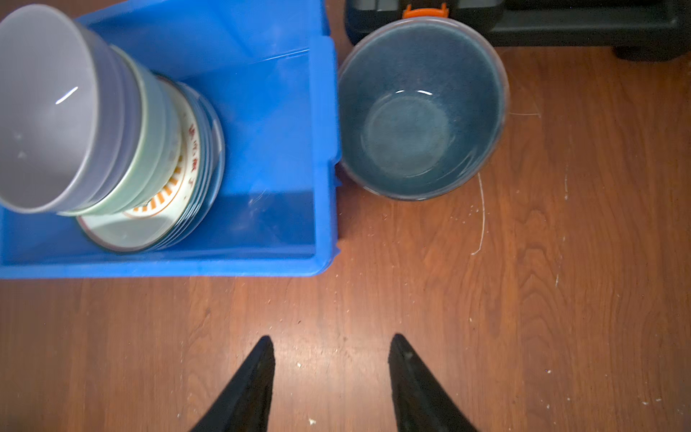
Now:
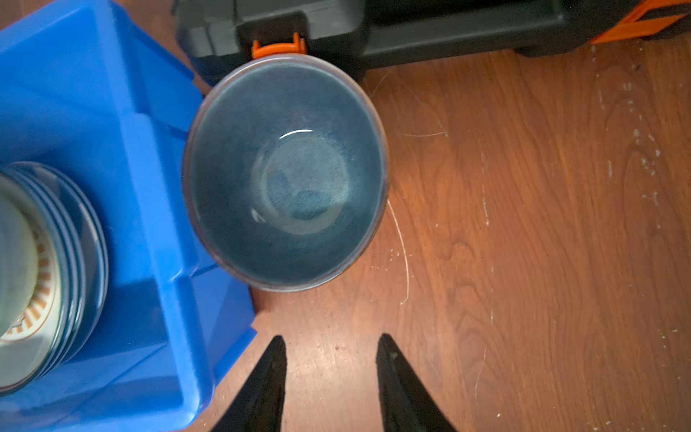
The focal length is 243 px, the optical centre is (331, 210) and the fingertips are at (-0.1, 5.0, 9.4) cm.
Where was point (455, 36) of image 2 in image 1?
[577, 26]
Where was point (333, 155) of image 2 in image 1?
[436, 116]
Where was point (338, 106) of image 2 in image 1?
[459, 70]
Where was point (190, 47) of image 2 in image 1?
[356, 1]
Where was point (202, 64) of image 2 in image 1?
[360, 19]
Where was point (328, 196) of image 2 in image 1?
[424, 149]
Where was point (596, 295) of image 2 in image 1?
[663, 279]
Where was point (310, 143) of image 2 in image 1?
[417, 103]
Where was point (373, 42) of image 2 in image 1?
[503, 21]
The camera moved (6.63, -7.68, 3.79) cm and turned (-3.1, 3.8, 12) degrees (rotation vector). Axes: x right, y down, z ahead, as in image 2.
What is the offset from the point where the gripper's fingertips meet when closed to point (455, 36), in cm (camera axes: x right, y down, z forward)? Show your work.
In image 1: (577, 26)
Lens distortion: small
With the camera's turn undone = (577, 26) rotated by (3.1, -3.8, -12) degrees = (514, -30)
Shift in y = -30 - 36 = -66 px
Pixels from centre = -30 - 210 = -240 px
Depth = (focal length × move down - pixels from centre × move ahead) / shift = (243 × (-7.68) - (-240) × 3.79) / (-66) = (-1866.24 - (-909.6)) / (-66) = -956.64 / (-66) = 14.5 cm
Right of the camera ≈ 7.5 cm
Down from the camera ≈ -9.8 cm
Offset = (right, down, depth) - fingertips = (7.5, -9.8, 14.5) - (-0.1, 5.0, 9.4) = (7.6, -14.8, 5.1) cm
Would the fingertips close on that exact spot? no
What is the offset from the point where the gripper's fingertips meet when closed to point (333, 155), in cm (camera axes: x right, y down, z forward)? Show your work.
In image 1: (436, 116)
Lens distortion: small
With the camera's turn undone = (436, 116) rotated by (3.1, -3.8, -12) degrees = (397, 85)
Shift in y = 85 - 155 = -70 px
Pixels from centre = 85 - 210 = -125 px
Depth = (focal length × move down - pixels from centre × move ahead) / shift = (243 × (-7.68) - (-125) × 3.79) / (-70) = (-1866.24 - (-473.75)) / (-70) = -1392.49 / (-70) = 19.9 cm
Right of the camera ≈ 0.2 cm
Down from the camera ≈ -4.2 cm
Offset = (right, down, depth) - fingertips = (0.2, -4.2, 19.9) - (-0.1, 5.0, 9.4) = (0.3, -9.2, 10.5) cm
Would the fingertips close on that exact spot? no
